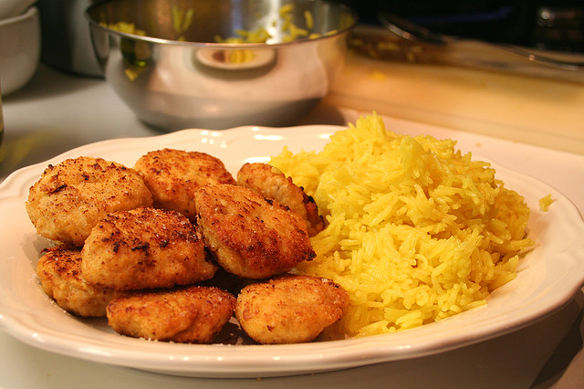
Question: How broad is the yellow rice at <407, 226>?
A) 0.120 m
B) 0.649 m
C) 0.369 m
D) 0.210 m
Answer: A

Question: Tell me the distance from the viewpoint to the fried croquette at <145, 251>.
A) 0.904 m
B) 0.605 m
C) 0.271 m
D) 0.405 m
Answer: D

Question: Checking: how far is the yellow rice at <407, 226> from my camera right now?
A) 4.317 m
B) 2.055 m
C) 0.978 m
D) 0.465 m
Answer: D

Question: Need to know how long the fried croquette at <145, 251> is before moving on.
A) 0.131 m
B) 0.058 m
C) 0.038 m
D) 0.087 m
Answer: B

